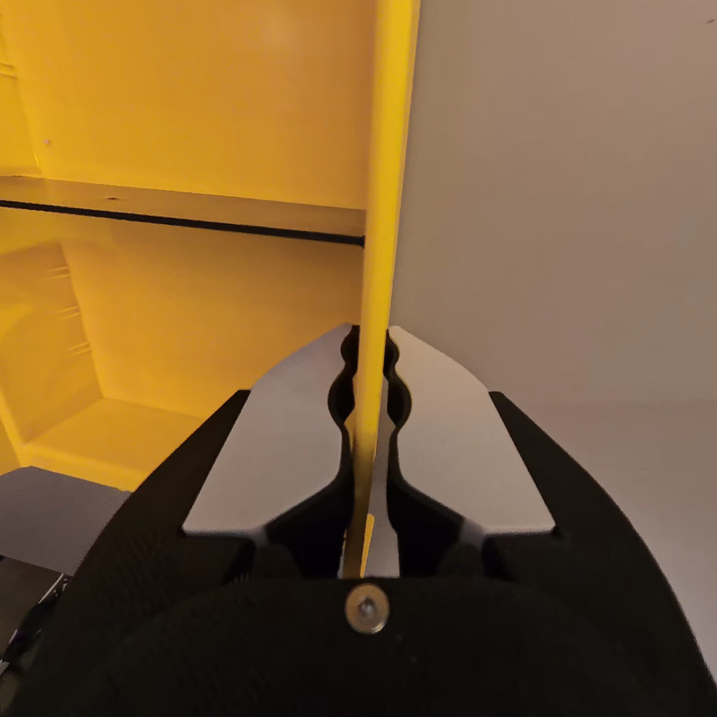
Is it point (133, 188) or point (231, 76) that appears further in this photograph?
point (133, 188)

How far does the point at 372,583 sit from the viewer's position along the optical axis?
2.10 inches

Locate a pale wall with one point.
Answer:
(600, 196)

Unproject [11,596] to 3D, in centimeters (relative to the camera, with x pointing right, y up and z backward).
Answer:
(-34.6, -23.9, -39.2)

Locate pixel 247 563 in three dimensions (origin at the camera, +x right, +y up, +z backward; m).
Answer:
(-0.018, -0.034, -0.063)

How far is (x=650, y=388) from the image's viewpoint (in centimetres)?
15.7

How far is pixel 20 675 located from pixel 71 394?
1.087 ft

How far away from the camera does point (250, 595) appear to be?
5.3cm

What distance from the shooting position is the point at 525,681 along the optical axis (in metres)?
0.043

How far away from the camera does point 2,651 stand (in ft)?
1.184

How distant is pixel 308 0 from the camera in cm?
13.0

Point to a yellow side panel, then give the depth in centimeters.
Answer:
(397, 101), 7.2 centimeters

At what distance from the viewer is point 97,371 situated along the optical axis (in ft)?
0.761

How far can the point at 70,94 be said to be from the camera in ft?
0.551

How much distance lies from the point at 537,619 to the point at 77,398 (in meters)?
0.260

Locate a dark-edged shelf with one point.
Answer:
(147, 201)

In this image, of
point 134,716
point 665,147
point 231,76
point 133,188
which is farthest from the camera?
point 133,188

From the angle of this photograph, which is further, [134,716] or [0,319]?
[0,319]

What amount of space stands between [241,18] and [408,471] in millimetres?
172

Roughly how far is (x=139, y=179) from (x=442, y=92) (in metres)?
0.141
